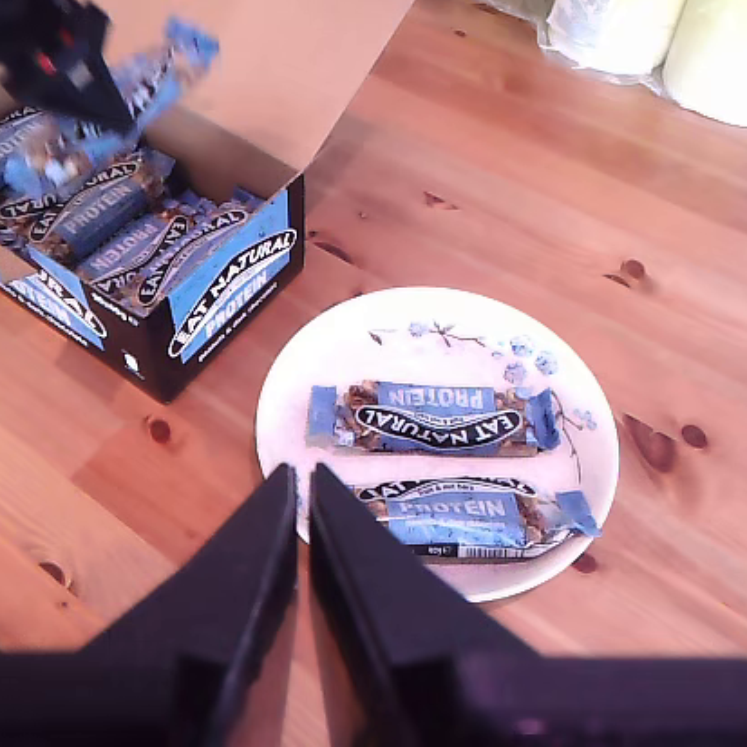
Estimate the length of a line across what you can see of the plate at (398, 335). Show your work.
Actual span ≈ 19.3 cm
Edges: (257, 419), (604, 400)
Apparent span = √((604 - 257)² + (419 - 400)²) = 348 px
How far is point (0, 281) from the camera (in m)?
0.547
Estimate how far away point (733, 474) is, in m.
0.465
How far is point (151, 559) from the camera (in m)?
0.441
